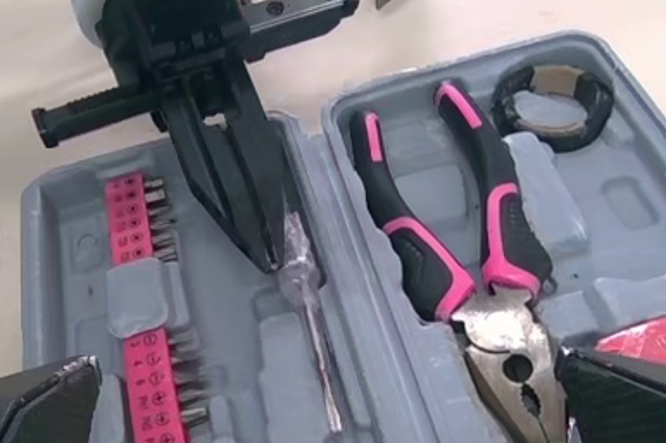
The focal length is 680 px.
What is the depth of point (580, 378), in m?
0.10
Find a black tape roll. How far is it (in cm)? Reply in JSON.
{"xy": [546, 80], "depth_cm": 28.1}
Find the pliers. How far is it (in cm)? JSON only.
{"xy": [508, 347], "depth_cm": 21.6}
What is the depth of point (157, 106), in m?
0.24
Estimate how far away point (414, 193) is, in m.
0.26
